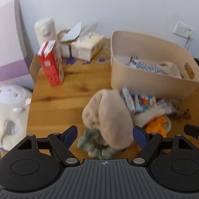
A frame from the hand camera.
How far away from the viewer does the crumpled green cloth located at 93,147 sit, in inches? Just the number.
=> 8.8
Depth of the spot at pixel 106,148 from the viewer, in inches? Just the number.
=> 8.8
Please report the distance between the lens and the spot at pixel 182,108. [inches] Just the number.
=> 11.4
How far apart, point to point, are the spot at pixel 101,173 and the crumpled green cloth located at 93,147, in inches? Just the number.
=> 7.3
